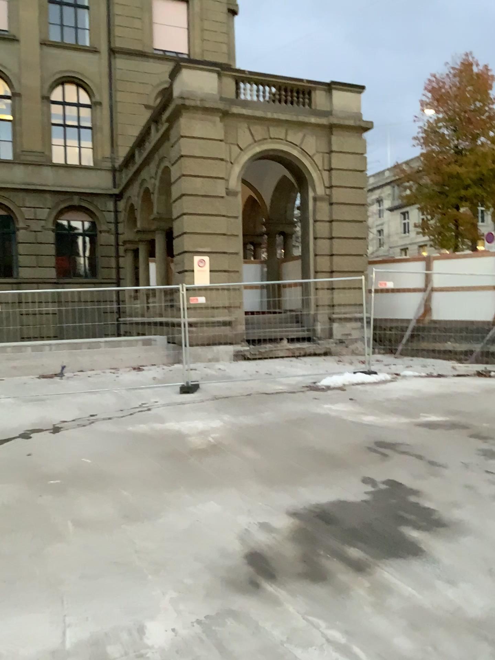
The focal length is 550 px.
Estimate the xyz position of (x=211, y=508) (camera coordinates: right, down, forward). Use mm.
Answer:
(-264, 1396, 4133)

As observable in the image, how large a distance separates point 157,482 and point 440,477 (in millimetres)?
2413

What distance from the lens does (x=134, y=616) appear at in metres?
2.72

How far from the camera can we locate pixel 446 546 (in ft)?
10.9

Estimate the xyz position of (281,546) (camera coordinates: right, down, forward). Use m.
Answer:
(0.22, 1.40, 3.43)

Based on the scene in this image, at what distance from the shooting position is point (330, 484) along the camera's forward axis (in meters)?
4.54

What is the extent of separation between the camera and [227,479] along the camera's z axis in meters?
4.77

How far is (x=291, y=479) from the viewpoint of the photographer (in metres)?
4.71

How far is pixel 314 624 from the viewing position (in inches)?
102

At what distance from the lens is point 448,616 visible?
261cm

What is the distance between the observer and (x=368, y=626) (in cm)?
256

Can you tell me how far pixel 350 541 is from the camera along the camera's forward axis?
3.45m

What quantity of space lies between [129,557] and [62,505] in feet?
3.86

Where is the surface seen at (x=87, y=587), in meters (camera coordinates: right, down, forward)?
(-0.88, 1.46, 3.02)
